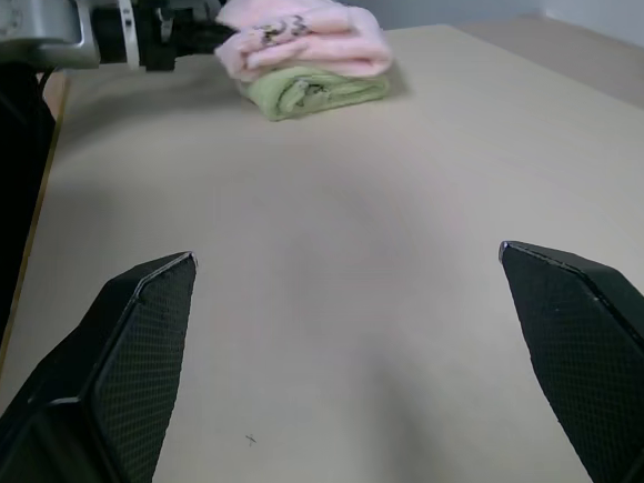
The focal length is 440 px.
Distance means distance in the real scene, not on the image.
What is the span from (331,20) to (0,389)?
16.04 inches

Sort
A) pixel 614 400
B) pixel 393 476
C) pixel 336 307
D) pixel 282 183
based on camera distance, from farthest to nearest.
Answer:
1. pixel 282 183
2. pixel 336 307
3. pixel 393 476
4. pixel 614 400

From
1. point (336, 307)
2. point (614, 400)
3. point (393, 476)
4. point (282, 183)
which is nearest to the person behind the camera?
point (614, 400)

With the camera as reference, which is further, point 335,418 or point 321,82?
point 321,82

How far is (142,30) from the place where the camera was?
401 millimetres

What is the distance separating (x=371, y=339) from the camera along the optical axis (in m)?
0.24

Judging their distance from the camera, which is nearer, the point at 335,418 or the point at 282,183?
the point at 335,418

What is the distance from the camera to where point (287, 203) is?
339mm

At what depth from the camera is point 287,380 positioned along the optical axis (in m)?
0.22

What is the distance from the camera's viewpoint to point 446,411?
0.674 ft

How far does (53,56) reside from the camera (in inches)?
14.72

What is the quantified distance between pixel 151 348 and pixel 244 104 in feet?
1.51

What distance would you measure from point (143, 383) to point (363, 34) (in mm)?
454

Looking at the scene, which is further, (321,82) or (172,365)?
(321,82)

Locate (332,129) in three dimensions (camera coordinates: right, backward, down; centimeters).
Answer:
(1.1, -44.5, -11.4)

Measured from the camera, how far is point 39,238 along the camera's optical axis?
0.32 m

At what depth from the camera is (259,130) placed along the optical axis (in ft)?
1.46

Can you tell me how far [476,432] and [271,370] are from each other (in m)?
0.10

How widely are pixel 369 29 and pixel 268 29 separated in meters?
0.11

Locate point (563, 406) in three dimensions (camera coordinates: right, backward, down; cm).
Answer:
(4.3, -8.0, 3.0)

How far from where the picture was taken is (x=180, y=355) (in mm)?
88

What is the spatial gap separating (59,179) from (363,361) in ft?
1.04

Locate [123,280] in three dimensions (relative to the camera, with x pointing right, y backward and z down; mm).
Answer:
(-35, -76, 7)
